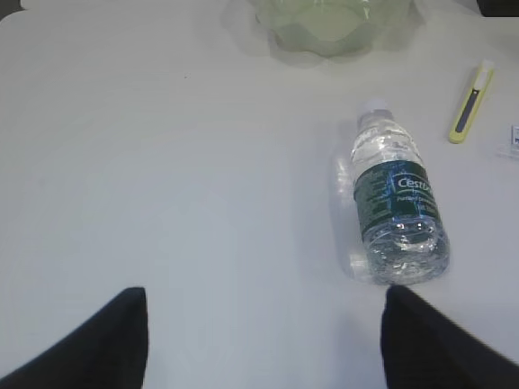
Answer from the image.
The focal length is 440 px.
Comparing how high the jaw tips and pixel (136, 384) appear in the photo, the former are higher.
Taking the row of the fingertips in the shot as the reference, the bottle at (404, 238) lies above it.
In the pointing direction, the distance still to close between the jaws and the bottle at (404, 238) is 0.193 metres.
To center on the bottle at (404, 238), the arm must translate right.
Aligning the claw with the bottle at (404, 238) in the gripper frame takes 0.104 metres right and 0.065 metres down.
